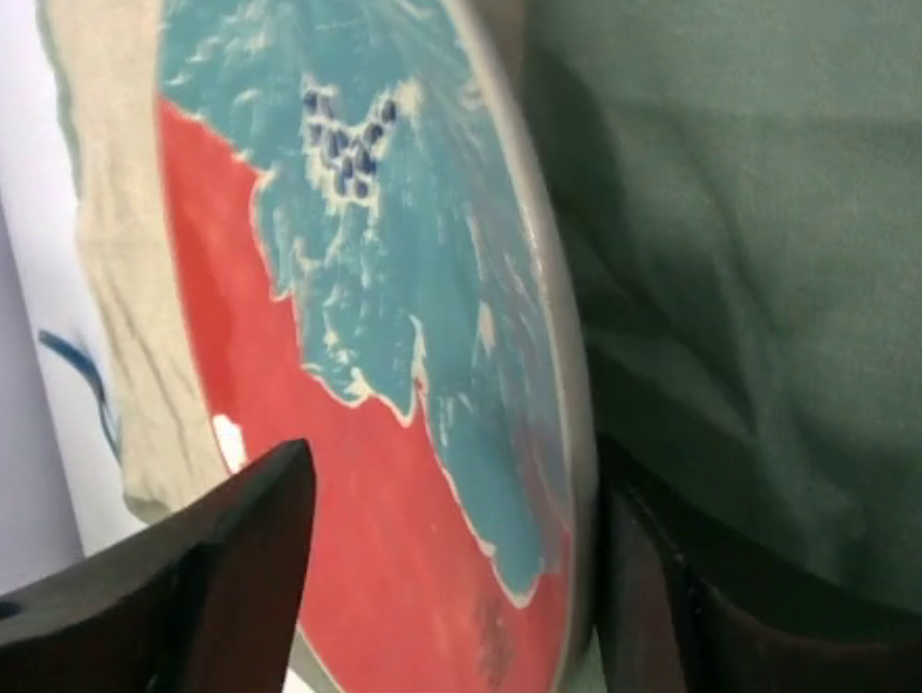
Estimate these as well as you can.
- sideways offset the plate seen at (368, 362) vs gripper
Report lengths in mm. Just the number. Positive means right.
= -21
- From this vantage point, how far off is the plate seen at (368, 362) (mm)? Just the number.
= 201
